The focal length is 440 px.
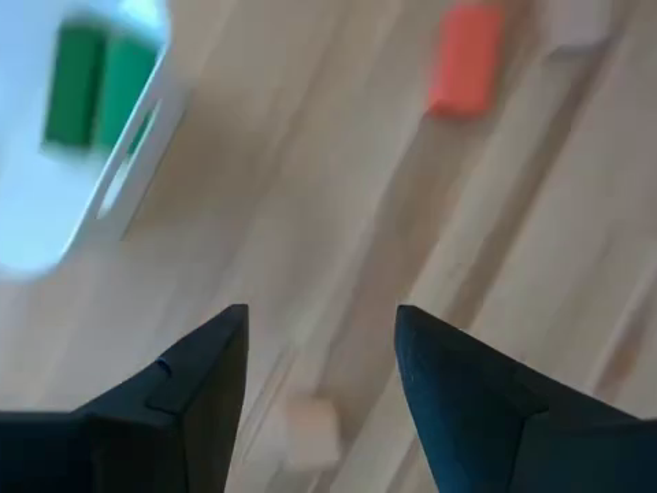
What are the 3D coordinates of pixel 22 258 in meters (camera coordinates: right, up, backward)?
(-0.187, -0.007, -0.253)

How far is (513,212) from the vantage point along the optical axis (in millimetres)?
285

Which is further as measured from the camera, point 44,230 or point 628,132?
point 628,132

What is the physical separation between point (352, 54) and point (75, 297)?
0.227m

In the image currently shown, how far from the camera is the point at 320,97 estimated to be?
272mm

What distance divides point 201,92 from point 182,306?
0.131 m

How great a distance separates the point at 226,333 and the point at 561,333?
0.266 metres

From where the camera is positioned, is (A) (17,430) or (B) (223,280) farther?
(B) (223,280)

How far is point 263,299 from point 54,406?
14.7 centimetres

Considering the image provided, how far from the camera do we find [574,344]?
0.291m

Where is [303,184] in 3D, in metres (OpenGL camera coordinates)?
(-0.016, 0.038, -0.272)

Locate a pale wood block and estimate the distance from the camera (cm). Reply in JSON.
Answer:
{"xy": [314, 432], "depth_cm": 27.6}

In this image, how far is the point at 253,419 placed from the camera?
27.2 centimetres

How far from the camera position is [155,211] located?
0.263m

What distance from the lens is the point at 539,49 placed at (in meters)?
0.284

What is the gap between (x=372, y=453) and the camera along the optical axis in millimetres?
280

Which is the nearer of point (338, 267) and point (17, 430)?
point (17, 430)

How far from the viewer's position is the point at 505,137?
0.284m
